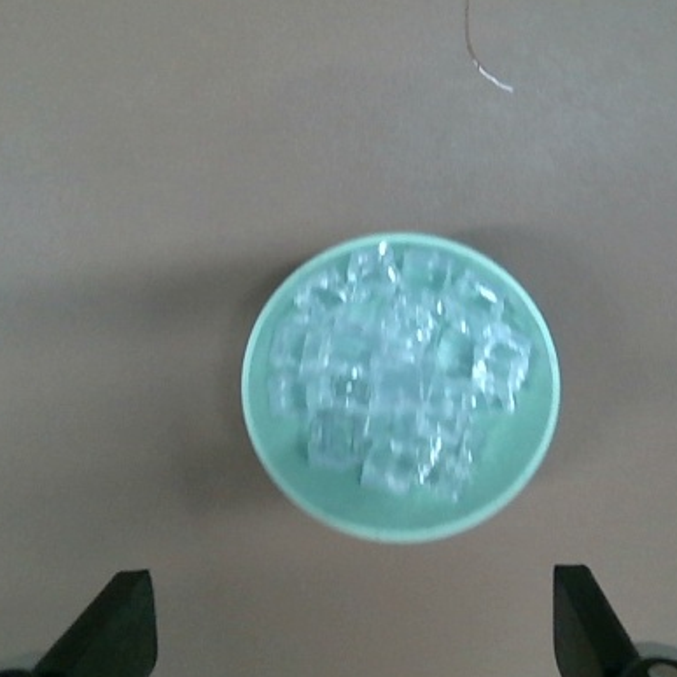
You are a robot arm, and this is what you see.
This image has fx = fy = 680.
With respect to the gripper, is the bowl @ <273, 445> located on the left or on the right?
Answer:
left
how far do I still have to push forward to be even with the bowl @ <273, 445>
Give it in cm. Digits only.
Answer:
13.7
